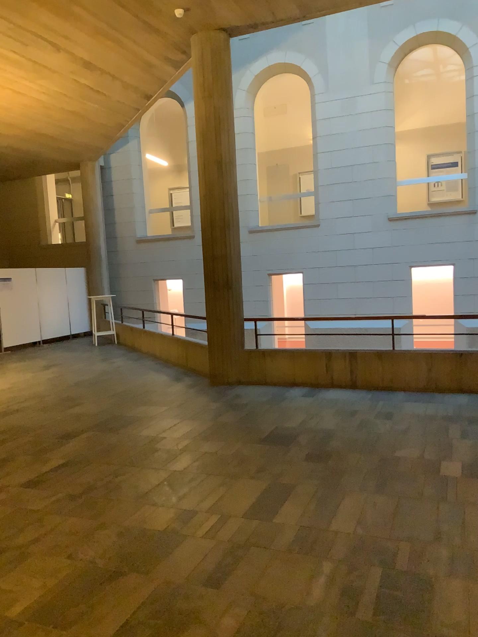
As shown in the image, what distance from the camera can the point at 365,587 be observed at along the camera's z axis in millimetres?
2559

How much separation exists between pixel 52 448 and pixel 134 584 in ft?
7.90

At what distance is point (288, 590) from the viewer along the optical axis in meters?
2.57

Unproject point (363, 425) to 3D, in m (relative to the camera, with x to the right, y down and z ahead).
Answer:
(1.18, 1.08, 4.99)

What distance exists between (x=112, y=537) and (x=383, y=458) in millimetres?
2165

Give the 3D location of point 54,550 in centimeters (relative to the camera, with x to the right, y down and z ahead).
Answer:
(-106, 138, 306)

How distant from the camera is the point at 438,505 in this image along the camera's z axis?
3361 mm

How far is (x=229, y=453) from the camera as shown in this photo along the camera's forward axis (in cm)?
453

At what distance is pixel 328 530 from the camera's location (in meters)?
3.13

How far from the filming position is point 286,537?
308 cm

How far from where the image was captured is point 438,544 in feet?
9.55

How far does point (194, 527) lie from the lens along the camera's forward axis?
326cm

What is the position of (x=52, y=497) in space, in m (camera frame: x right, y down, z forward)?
(-1.33, 1.33, 3.78)

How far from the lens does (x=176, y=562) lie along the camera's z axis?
2.87 m
